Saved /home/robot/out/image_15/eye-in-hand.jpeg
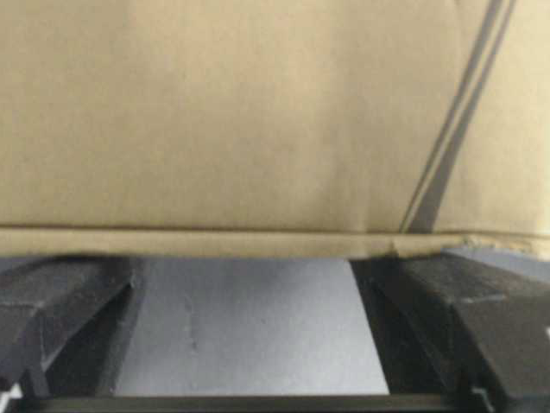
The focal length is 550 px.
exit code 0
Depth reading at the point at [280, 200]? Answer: 11.1 centimetres
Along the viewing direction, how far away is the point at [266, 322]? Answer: 15.9 centimetres
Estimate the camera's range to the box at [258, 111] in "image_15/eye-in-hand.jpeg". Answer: 10.8 centimetres
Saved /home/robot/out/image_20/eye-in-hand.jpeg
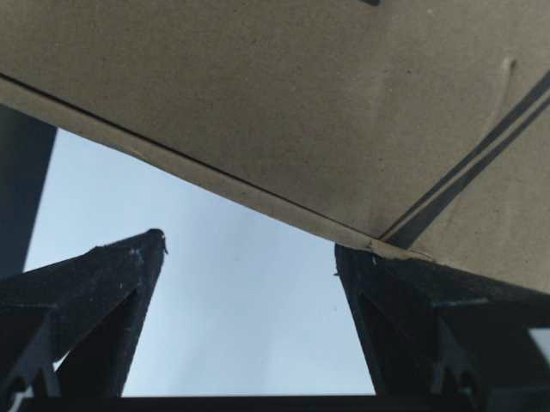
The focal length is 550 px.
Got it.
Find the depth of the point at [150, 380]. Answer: 24.9 centimetres
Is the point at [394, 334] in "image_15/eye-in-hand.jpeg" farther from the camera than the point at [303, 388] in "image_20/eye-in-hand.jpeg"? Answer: No
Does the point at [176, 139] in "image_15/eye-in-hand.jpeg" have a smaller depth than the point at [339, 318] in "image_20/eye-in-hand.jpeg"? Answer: Yes
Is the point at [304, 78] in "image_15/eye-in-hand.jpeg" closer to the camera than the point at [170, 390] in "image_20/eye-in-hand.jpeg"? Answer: Yes
